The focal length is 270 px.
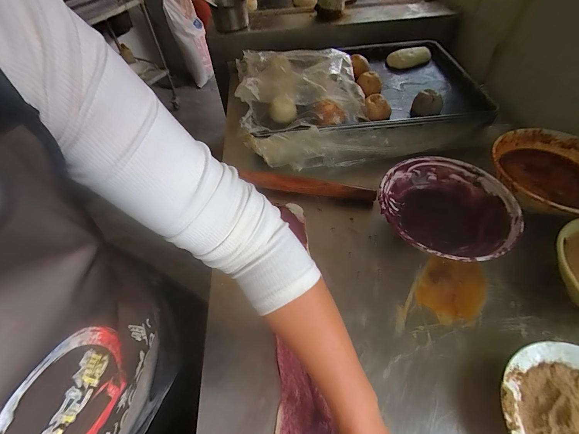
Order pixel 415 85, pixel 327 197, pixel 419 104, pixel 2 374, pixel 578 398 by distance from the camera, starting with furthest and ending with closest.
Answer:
pixel 415 85, pixel 419 104, pixel 327 197, pixel 578 398, pixel 2 374

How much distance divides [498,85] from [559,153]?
0.393 metres

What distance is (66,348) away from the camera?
0.179 m

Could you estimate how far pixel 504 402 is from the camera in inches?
12.73

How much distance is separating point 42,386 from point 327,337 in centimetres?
21.8

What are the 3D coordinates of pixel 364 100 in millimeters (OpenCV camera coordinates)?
(176, -273, 630)

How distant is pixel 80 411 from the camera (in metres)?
0.185

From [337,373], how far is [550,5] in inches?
35.46

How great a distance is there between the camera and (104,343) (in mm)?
206

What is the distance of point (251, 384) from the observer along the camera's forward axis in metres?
0.413

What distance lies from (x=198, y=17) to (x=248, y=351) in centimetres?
230.1

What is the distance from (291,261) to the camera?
0.252m

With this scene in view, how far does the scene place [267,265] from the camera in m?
0.247

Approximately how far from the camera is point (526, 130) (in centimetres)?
54.5

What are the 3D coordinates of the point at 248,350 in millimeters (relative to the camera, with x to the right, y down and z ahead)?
(-66, 214, 433)

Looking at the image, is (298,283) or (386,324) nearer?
(298,283)

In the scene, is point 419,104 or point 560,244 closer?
point 560,244

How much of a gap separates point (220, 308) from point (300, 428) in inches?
8.02

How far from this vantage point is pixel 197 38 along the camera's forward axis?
1.914 metres

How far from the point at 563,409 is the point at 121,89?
562 millimetres

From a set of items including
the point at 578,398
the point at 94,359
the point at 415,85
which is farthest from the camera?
the point at 415,85

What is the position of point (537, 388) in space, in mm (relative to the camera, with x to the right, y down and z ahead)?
(314, 217, 341)

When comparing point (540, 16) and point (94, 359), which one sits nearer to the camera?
point (94, 359)
